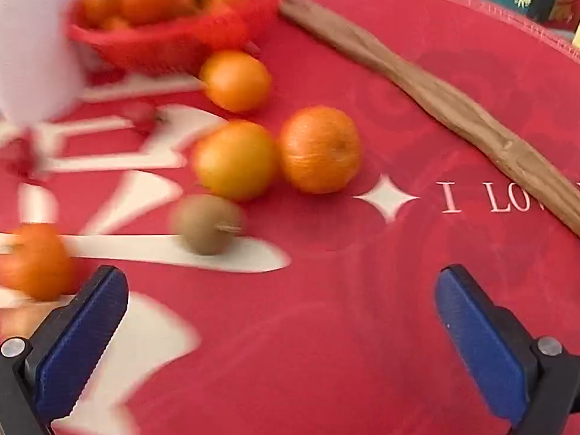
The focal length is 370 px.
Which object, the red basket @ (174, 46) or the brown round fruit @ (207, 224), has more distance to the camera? red basket
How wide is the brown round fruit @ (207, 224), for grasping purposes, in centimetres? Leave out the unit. 2.7
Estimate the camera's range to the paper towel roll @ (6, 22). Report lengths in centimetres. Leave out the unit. 16.0
